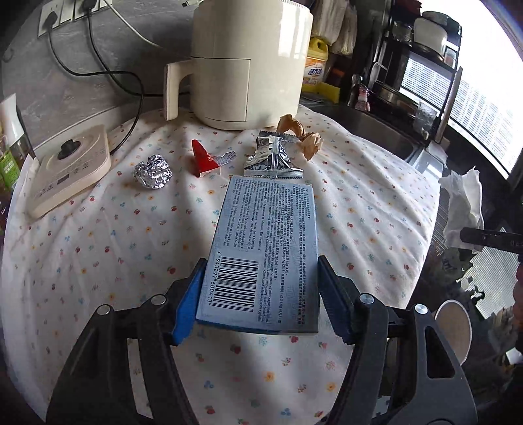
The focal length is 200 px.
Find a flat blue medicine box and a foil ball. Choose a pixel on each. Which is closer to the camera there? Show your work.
Flat blue medicine box: pixel (265, 248), depth ~ 11.0 cm
Foil ball: pixel (153, 172), depth ~ 20.4 cm
Comparison: 11.0 < 20.4
Answer: flat blue medicine box
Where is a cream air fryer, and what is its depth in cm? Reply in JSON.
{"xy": [248, 62], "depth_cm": 24.3}
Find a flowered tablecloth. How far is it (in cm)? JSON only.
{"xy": [98, 248], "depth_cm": 15.8}
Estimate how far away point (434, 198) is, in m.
0.285
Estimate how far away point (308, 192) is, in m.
0.138
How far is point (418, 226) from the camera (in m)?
0.223
